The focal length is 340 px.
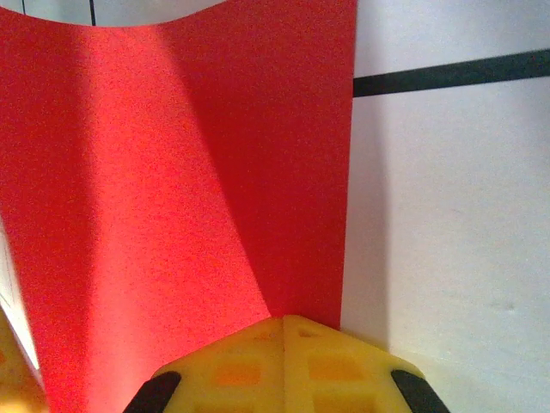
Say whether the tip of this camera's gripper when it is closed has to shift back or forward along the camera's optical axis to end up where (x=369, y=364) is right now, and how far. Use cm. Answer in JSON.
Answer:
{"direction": "back", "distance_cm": 2.8}

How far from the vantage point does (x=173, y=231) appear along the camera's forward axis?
120 millimetres

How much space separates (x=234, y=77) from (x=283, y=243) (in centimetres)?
4.7

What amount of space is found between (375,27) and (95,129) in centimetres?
12.1

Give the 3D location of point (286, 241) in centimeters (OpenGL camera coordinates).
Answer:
(0.3, -0.8, -9.0)

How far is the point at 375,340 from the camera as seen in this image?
7.7cm

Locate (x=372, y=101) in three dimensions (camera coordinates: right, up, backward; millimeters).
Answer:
(20, 22, -69)

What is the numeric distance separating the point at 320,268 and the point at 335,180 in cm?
2.2

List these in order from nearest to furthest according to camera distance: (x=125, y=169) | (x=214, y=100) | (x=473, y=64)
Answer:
(x=473, y=64) < (x=214, y=100) < (x=125, y=169)

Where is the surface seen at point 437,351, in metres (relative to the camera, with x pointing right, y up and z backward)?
(0.033, -0.028, -0.068)

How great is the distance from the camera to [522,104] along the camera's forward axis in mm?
53

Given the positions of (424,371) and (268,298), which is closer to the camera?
(424,371)

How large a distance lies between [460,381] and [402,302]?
0.02 metres

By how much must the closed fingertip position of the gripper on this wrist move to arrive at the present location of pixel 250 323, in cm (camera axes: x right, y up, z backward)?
(-0.9, 0.0, -1.0)

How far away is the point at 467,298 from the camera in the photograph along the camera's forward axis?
0.06 metres

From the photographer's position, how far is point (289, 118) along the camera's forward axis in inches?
3.28

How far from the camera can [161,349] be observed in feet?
0.45

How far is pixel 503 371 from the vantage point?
6.0 centimetres

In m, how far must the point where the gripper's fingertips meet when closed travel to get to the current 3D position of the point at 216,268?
0.03

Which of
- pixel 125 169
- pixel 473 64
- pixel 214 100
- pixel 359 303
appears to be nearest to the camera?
pixel 473 64

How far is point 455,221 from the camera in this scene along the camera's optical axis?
0.06 meters

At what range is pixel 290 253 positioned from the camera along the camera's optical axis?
9.0 cm

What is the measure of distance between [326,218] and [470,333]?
0.04 m

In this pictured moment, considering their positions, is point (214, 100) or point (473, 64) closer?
point (473, 64)

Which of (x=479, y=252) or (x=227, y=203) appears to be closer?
(x=479, y=252)

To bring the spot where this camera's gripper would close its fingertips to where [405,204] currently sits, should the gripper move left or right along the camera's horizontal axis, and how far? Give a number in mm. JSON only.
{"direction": "right", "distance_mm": 24}

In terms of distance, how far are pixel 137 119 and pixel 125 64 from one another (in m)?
0.02
